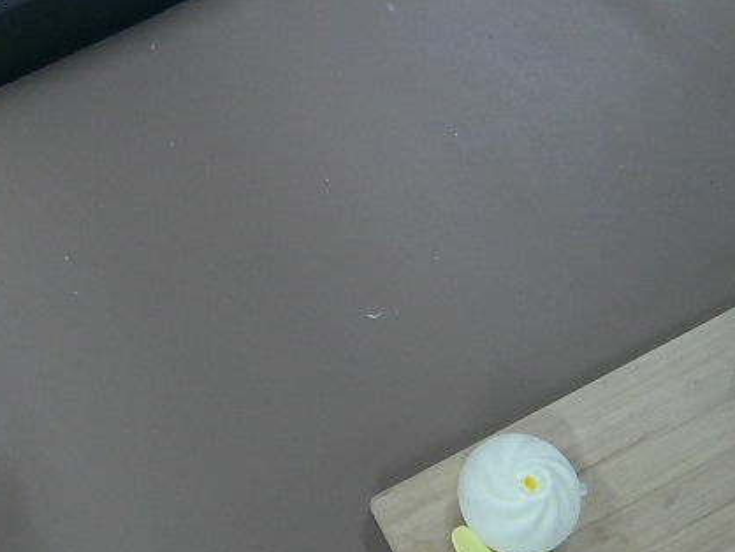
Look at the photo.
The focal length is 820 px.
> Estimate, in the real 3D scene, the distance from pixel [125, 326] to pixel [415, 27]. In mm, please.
274 mm.
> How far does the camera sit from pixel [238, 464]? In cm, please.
44.4 cm.
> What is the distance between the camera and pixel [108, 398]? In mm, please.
459 mm.
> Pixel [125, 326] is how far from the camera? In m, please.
0.477 m.
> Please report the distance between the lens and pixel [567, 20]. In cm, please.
56.0 cm.
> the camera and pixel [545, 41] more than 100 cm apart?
No.
